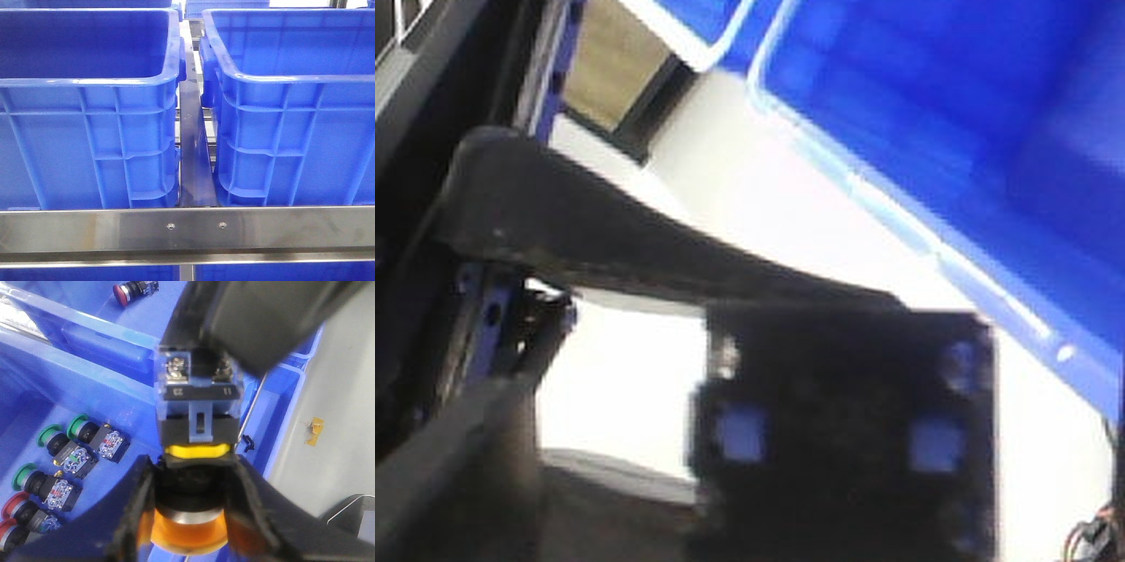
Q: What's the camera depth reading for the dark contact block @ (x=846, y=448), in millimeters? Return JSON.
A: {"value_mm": 118}
